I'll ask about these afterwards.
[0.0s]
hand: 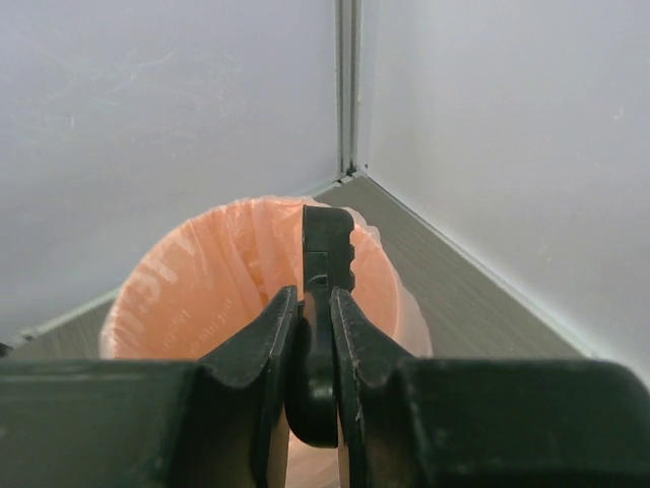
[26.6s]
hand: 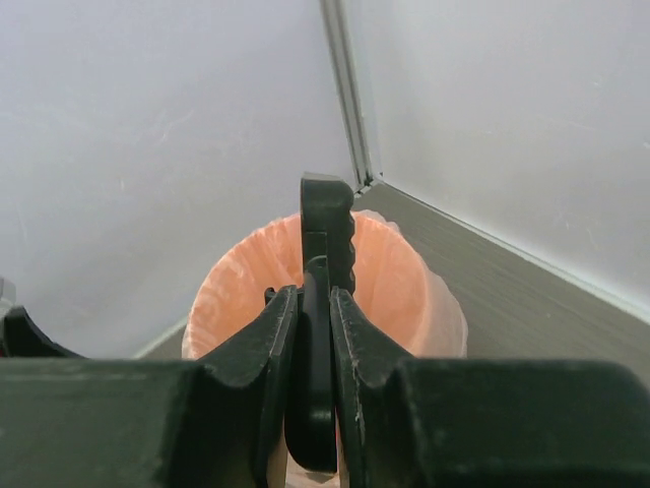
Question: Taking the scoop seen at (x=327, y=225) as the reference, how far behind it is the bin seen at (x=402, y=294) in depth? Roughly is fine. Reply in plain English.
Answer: From the viewpoint, the bin seen at (x=402, y=294) is farther than the scoop seen at (x=327, y=225) by approximately 21 cm.

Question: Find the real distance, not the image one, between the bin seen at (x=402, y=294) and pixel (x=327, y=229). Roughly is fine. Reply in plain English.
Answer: The direct distance between the bin seen at (x=402, y=294) and pixel (x=327, y=229) works out to 23 cm.

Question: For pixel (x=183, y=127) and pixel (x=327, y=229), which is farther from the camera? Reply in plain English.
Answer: Comparing pixel (x=183, y=127) with pixel (x=327, y=229), the object at greater depth is pixel (x=183, y=127).

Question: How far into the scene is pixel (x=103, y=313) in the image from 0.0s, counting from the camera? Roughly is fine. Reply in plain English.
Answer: The image puts pixel (x=103, y=313) in the image from 0.0s at a depth of 62 cm.

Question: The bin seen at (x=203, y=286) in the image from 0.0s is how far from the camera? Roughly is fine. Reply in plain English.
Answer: The bin seen at (x=203, y=286) in the image from 0.0s has a depth from the camera of 39 cm.

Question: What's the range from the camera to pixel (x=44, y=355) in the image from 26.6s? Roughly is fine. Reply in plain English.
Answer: From where the picture was taken, pixel (x=44, y=355) in the image from 26.6s is about 35 cm away.

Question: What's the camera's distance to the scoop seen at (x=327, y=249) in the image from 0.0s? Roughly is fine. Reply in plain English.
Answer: The camera sees the scoop seen at (x=327, y=249) in the image from 0.0s at a depth of 19 cm.

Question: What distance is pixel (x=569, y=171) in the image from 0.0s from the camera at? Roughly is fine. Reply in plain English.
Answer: Pixel (x=569, y=171) in the image from 0.0s is at a depth of 47 cm.

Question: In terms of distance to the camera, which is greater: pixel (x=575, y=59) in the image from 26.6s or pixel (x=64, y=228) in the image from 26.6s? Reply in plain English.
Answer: Comparing pixel (x=575, y=59) in the image from 26.6s with pixel (x=64, y=228) in the image from 26.6s, the object at greater depth is pixel (x=64, y=228) in the image from 26.6s.

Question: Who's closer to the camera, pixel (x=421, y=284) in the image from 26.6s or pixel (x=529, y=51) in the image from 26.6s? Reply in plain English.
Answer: Comparing how far pixel (x=421, y=284) in the image from 26.6s and pixel (x=529, y=51) in the image from 26.6s are from the camera, the nearer is pixel (x=421, y=284) in the image from 26.6s.

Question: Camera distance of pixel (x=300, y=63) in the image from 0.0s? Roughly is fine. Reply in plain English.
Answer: The z-distance from the camera to pixel (x=300, y=63) in the image from 0.0s is 64 cm.

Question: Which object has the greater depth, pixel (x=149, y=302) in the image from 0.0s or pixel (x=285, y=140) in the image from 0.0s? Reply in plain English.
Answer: Looking at pixel (x=149, y=302) in the image from 0.0s and pixel (x=285, y=140) in the image from 0.0s, the one further back is pixel (x=285, y=140) in the image from 0.0s.

